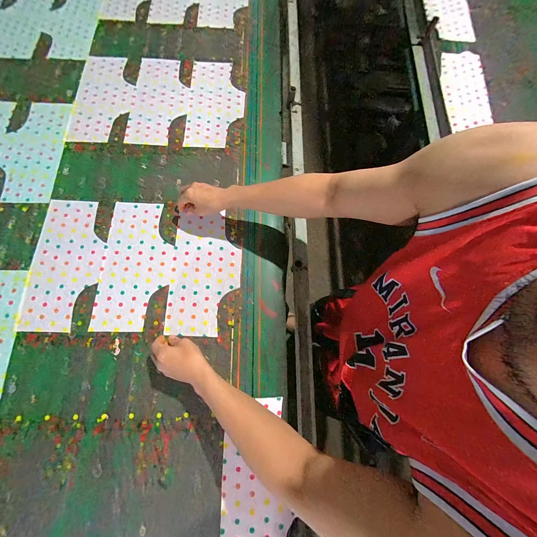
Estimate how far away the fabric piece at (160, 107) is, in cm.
71.0
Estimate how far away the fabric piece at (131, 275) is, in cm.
58.0
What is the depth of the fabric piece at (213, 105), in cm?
71.4
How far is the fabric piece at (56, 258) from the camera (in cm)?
57.5
